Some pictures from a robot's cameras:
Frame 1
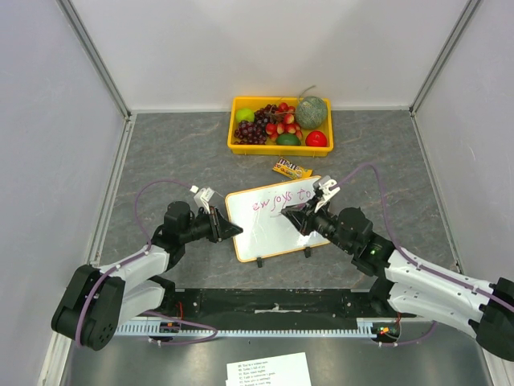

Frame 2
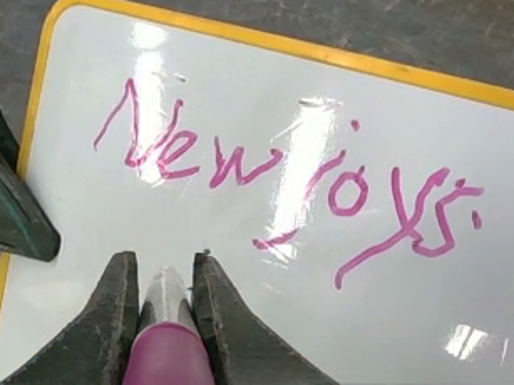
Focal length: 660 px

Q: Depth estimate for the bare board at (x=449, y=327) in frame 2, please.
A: 21.6cm
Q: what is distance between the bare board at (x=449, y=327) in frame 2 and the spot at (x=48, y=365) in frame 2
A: 15.7cm
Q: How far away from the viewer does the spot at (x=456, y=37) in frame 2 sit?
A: 41.3cm
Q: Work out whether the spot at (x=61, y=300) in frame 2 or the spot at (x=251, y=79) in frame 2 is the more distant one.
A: The spot at (x=61, y=300) in frame 2
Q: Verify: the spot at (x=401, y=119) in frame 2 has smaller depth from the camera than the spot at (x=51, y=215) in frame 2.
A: Yes
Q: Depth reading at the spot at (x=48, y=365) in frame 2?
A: 8.8cm
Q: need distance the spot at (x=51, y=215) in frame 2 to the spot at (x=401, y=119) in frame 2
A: 16.1cm
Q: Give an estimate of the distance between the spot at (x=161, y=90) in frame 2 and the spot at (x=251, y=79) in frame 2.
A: 4.0cm
